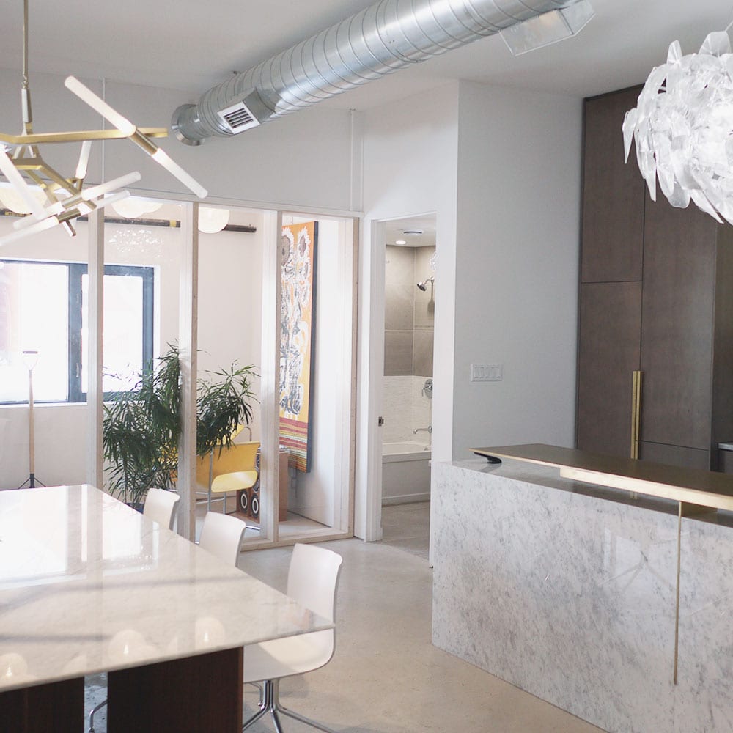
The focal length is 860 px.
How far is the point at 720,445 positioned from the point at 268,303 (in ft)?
10.7

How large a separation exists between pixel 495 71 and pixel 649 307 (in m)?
1.84

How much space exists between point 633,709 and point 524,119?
158 inches

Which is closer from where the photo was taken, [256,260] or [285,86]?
[285,86]

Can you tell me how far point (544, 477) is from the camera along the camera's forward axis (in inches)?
153

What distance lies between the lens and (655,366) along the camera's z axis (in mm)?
5719

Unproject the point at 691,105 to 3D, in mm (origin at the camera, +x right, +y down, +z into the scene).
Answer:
(896, -718, 2379)

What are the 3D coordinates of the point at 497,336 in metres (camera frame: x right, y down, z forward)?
(0.89, -0.21, 5.88)

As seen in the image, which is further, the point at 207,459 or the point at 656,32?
the point at 207,459

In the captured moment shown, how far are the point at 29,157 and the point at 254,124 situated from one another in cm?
230

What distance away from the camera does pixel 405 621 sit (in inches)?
185

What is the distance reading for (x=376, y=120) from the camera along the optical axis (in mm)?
6441

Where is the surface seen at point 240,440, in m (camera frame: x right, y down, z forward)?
(-0.93, 0.54, 6.34)

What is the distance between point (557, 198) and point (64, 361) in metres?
3.57

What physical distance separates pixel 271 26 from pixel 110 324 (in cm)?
226

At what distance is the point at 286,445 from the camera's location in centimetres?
666

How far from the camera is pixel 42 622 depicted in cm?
235

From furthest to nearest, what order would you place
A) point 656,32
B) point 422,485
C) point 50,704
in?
point 422,485, point 656,32, point 50,704

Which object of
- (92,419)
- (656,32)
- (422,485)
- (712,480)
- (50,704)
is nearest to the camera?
(50,704)

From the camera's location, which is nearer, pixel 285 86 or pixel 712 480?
pixel 712 480

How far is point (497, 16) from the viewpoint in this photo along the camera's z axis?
355cm

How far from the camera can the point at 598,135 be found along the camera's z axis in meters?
6.07

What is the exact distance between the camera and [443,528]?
4258 mm
